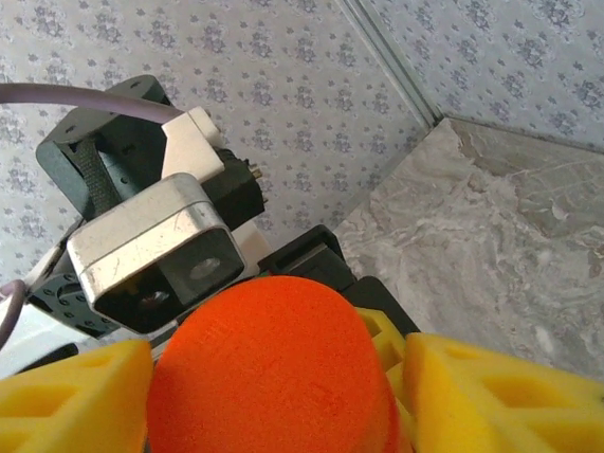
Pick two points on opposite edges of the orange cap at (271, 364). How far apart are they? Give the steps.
Actual size ≈ 4.7 cm
Edges: (158, 364), (379, 364)
Apparent size = 379 − 158 = 221 px
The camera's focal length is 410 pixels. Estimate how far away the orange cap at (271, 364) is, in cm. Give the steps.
Distance from the camera = focal length × actual size / apparent size = 410 × 4.7 / 221 = 8.7 cm
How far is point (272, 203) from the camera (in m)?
0.87
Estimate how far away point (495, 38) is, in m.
0.57
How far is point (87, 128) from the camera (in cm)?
18.8
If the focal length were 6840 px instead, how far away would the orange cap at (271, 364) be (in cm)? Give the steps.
Distance from the camera = focal length × actual size / apparent size = 6840 × 4.7 / 221 = 145.5 cm
